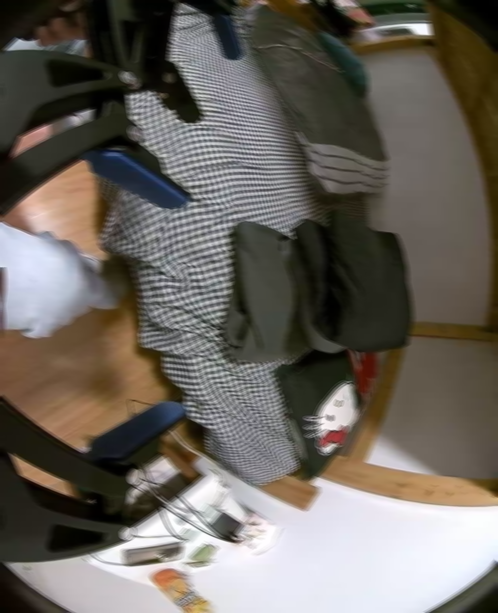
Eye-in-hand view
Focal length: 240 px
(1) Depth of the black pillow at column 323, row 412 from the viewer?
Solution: 628 mm.
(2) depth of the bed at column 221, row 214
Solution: 489 mm.
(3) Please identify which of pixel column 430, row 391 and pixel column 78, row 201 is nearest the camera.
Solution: Pixel column 78, row 201.
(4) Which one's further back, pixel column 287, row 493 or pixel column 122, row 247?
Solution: Pixel column 287, row 493.
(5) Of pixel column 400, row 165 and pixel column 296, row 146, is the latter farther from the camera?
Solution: No.
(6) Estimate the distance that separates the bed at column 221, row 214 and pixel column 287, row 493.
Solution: 891 mm.
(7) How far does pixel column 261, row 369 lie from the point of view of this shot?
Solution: 581 mm.
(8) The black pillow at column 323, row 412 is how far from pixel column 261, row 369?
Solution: 253 mm.
